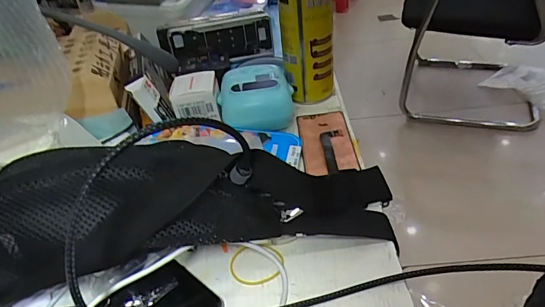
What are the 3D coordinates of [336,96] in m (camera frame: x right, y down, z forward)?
(0.088, -0.078, 0.573)

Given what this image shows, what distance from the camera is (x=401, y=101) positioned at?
175.4 centimetres

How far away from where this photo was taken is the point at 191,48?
2.120ft

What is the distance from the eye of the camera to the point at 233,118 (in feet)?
1.590

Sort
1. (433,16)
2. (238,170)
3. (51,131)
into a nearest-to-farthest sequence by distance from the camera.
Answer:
(238,170), (51,131), (433,16)

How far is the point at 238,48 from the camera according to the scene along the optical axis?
66.7 cm

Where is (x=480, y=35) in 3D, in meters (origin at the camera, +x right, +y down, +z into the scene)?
(0.920, -0.520, 1.848)

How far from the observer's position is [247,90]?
0.488m

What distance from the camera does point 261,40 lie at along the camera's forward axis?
26.40 inches

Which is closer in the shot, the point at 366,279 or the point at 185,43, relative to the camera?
the point at 366,279

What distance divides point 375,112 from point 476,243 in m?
0.830

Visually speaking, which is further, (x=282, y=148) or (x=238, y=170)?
(x=282, y=148)

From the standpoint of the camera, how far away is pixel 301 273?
34.5 cm

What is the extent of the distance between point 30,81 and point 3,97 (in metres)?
0.037

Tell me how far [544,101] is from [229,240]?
2073 mm

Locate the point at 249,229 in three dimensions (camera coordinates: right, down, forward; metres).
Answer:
(-0.018, 0.059, 0.328)

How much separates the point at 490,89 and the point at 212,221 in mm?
2127

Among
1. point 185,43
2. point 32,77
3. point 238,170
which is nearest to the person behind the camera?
point 238,170

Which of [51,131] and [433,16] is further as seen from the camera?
[433,16]

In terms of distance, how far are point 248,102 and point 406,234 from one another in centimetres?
108.3

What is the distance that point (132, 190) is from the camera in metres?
0.295

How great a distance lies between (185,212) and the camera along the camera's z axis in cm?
30.8

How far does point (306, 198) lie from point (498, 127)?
1834 mm
